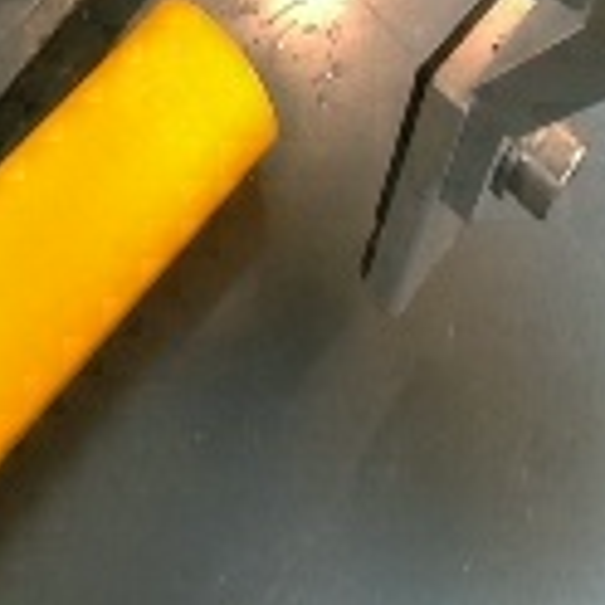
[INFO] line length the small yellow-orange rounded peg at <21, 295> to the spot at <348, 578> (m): 0.066
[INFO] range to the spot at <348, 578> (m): 0.134
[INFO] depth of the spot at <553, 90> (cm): 9.5
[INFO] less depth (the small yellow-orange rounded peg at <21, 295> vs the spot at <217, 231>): small yellow-orange rounded peg at <21, 295>
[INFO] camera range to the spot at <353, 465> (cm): 14.1
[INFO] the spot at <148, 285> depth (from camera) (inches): 5.7
